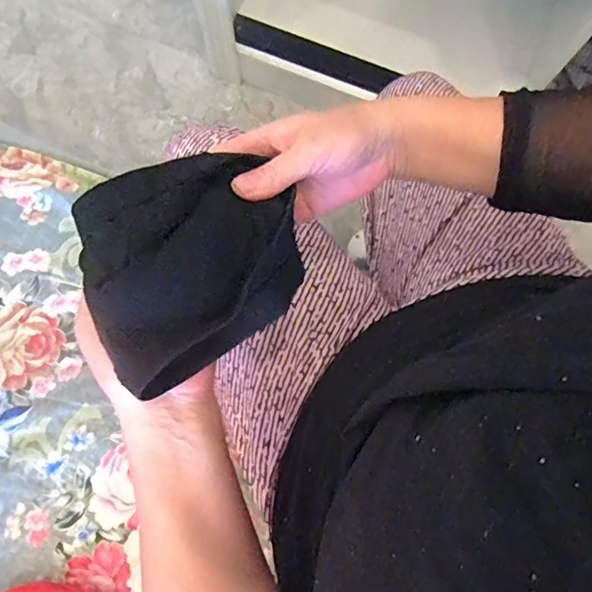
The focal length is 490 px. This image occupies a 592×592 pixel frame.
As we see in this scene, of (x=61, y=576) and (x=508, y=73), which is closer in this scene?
(x=61, y=576)

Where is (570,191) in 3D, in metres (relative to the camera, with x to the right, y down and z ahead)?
(0.181, -0.069, 0.320)

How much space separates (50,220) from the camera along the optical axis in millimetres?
512

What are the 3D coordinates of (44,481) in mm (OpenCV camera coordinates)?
(-236, 173, 455)

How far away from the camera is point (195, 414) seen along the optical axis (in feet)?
0.95

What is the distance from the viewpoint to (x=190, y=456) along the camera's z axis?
0.28 meters

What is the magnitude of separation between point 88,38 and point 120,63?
9.8cm

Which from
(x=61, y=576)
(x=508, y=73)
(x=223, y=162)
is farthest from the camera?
(x=508, y=73)

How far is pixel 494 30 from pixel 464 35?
0.06 metres

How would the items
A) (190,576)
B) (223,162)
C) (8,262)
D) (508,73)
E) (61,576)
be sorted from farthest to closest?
(508,73) > (8,262) > (61,576) > (223,162) > (190,576)

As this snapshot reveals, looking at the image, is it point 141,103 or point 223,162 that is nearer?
point 223,162

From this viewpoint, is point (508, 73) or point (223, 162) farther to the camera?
point (508, 73)

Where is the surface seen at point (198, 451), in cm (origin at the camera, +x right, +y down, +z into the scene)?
(-5.7, 9.1, 28.4)

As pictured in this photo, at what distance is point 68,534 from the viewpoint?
44.8 centimetres

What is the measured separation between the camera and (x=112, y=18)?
1.10m

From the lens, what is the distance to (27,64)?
106.8 centimetres

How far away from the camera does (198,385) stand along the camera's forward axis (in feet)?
0.97

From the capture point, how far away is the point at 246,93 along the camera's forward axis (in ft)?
3.56

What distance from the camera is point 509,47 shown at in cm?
100.7

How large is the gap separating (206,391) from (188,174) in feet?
0.43

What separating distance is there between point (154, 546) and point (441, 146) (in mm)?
304

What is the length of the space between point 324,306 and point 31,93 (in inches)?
39.45

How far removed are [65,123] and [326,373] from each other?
3.122 ft
